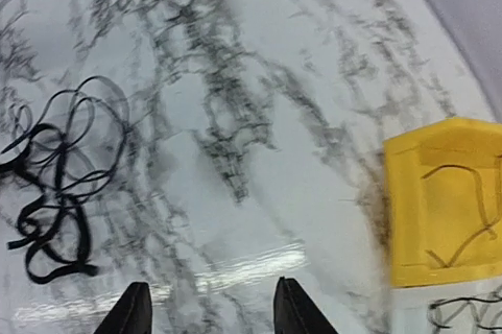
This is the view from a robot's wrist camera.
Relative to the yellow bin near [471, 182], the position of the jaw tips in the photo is lower.
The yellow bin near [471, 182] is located 32.2 centimetres from the end effector's fingertips.
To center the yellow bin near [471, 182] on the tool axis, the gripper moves 25.8 centimetres right and 9.7 centimetres down.
